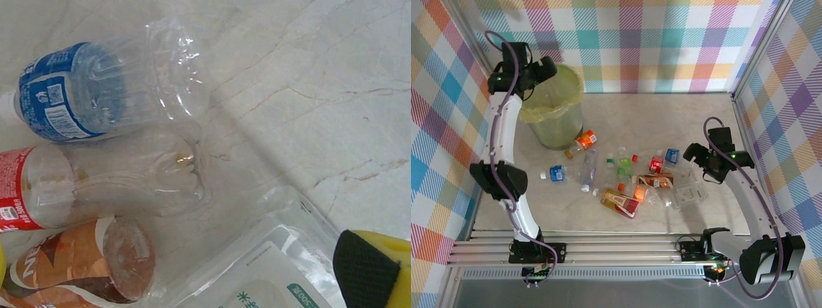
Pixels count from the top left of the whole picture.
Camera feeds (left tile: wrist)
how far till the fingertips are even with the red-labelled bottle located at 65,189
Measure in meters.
Looks like 0.114 m.
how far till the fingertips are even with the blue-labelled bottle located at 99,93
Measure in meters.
Looks like 0.117 m.
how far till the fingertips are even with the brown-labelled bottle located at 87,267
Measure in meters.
Looks like 0.077 m.
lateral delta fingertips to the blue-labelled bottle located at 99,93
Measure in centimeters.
Best guess: 4.0 cm to the left.
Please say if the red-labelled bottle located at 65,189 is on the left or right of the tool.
Going by the photo, left.
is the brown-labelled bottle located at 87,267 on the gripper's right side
nope
